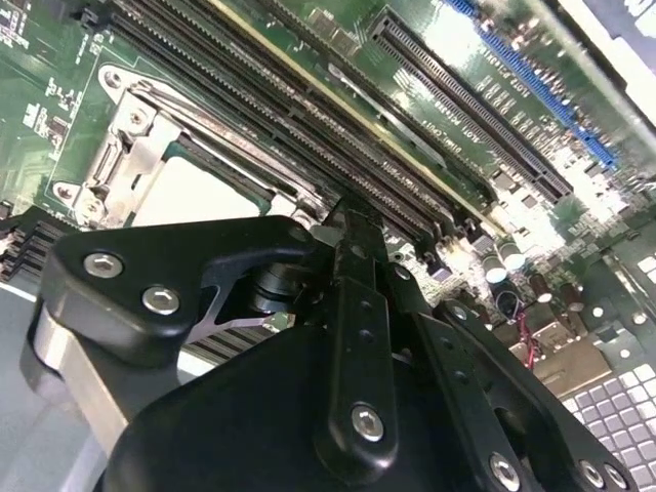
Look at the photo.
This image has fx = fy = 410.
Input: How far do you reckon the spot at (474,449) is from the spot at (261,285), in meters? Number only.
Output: 0.065
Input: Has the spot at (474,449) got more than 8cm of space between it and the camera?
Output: no
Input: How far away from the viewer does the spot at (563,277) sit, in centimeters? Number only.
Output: 18.0
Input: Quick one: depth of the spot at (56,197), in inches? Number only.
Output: 6.6
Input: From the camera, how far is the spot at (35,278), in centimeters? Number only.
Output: 19.3
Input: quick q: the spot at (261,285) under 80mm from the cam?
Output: no
